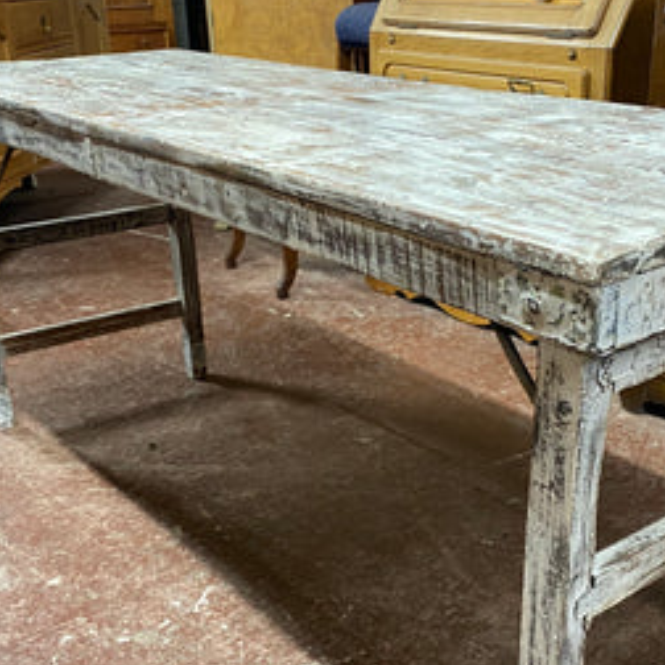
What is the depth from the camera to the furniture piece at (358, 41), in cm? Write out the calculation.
Edge pixels: (357, 2), (348, 70)
True size across the view ~ 22.3 cm
Apparent size = sqrt((357 - 348)**2 + (70 - 2)**2) = 69 px
Focal length ~ 970 px
Distance from the camera = focal length * true size / apparent size = 970 * 22.3 / 69 = 313.5 cm
